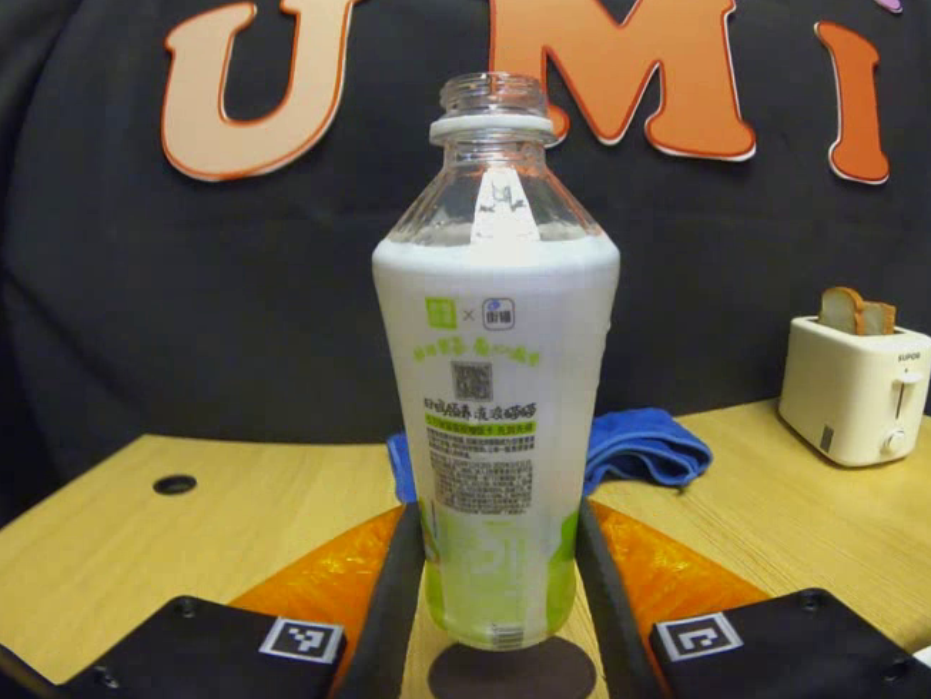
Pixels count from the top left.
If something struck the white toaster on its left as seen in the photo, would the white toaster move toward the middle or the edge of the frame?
the edge
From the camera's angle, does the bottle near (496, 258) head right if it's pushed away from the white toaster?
no
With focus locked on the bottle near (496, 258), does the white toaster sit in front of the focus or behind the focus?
behind the focus
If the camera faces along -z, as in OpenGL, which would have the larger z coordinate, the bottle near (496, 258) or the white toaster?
the bottle
